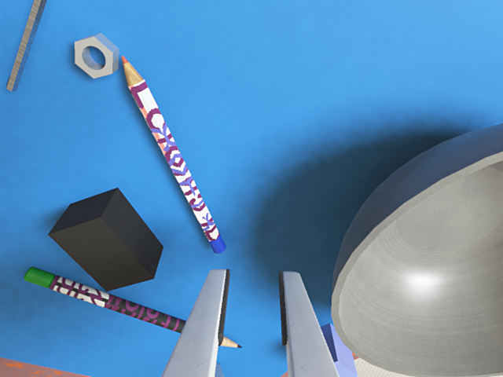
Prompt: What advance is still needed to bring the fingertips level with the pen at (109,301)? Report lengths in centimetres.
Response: 4.1

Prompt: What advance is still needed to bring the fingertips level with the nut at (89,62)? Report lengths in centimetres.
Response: 3.3

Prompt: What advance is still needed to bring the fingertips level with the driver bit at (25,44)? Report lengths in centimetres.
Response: 3.2

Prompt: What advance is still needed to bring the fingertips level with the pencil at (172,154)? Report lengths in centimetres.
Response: 3.4

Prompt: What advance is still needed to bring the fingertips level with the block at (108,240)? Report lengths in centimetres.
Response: 2.1

